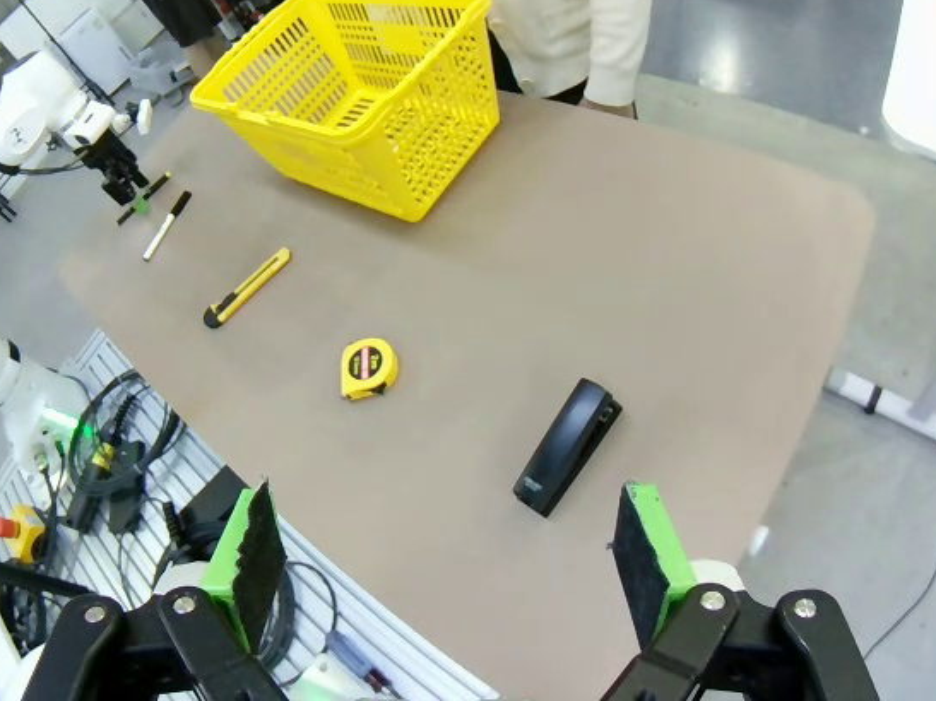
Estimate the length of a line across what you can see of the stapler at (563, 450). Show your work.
True size ≈ 11.5 cm
Endpoints: (527, 506), (604, 389)
Size in pixels = √((604 - 527)² + (506 - 389)²) = 140 px
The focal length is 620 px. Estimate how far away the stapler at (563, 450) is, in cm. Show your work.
Depth = focal length · true size / size in pixels = 620 · 11.5 / 140 = 50.9 cm
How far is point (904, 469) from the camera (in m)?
1.126
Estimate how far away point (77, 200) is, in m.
3.131
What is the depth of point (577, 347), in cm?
57.9
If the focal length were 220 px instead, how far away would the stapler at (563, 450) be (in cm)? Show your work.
Depth = focal length · true size / size in pixels = 220 · 11.5 / 140 = 18.1 cm
